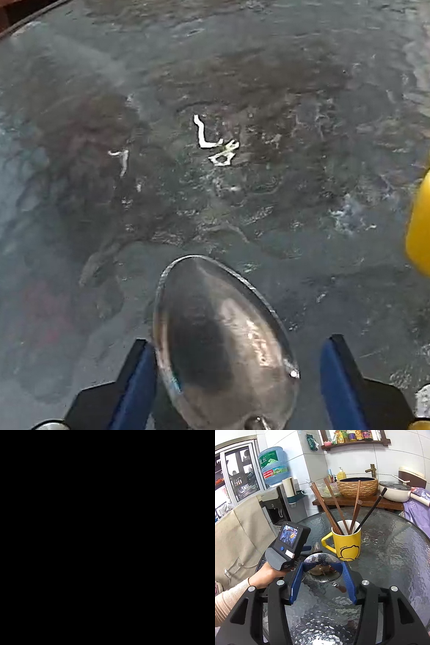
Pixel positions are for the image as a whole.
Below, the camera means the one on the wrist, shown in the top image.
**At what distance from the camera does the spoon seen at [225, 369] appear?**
11.4 cm

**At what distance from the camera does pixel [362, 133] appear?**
19.4 cm

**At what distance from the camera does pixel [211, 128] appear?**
21.0 cm

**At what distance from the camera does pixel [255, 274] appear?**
15.4 cm

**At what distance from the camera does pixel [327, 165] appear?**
18.4 cm

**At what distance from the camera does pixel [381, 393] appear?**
8.7 cm

